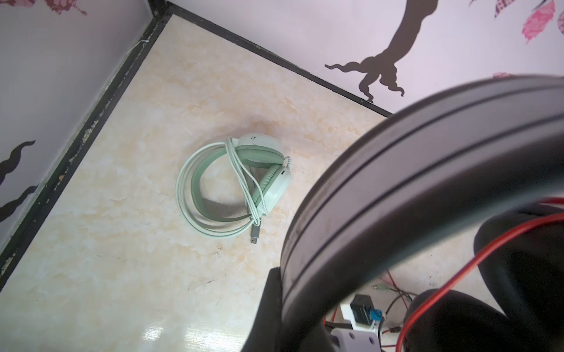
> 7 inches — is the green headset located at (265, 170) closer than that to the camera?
Nope.
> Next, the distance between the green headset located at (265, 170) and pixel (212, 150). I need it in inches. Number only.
4.7
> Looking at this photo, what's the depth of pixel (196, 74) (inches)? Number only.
18.6
